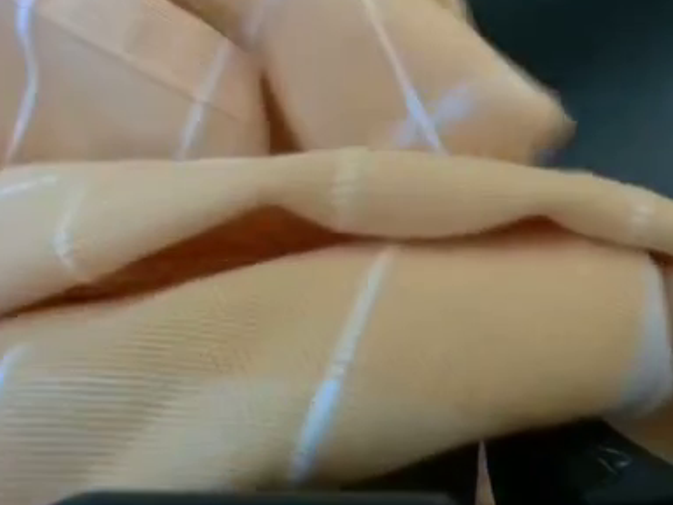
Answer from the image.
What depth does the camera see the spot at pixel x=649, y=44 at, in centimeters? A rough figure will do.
around 31 cm
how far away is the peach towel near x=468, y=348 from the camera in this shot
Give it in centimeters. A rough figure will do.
around 7 cm
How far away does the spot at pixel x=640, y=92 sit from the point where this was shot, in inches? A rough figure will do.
around 12 in
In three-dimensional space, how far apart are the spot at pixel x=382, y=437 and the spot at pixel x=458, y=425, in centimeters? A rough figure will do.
around 1 cm
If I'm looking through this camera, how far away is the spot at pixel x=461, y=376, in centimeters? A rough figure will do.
around 7 cm
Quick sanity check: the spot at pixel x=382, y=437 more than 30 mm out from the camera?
yes
